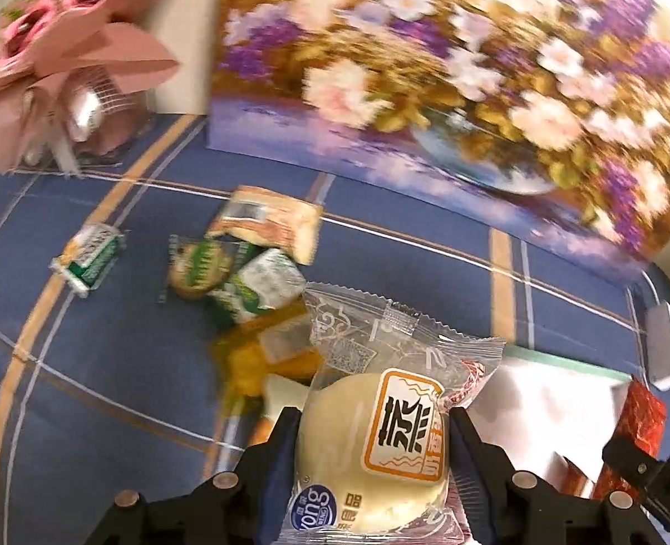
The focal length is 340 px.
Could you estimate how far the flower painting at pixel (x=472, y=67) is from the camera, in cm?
26 cm.

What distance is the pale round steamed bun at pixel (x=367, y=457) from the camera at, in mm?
78 mm.

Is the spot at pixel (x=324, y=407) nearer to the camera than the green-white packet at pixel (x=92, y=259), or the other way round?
The spot at pixel (x=324, y=407).

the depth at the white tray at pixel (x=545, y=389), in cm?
25 cm.

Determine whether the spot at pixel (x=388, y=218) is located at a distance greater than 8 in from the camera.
Yes.

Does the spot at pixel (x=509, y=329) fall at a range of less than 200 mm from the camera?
No.

